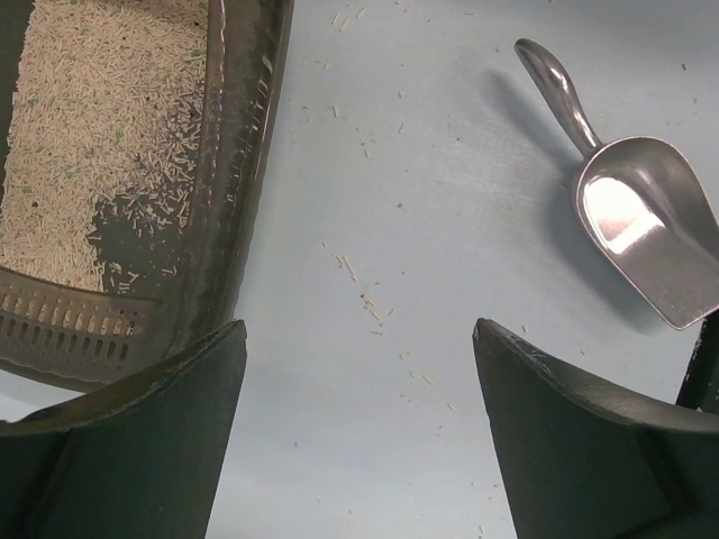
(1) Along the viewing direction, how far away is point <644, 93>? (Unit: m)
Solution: 0.333 m
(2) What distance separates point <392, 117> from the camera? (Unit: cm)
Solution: 35.3 cm
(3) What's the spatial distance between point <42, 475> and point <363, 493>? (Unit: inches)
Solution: 13.6 in
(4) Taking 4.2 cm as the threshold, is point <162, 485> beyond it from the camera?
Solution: yes
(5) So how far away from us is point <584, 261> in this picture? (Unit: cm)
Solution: 34.1 cm
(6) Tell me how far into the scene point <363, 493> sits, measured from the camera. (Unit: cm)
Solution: 36.3 cm
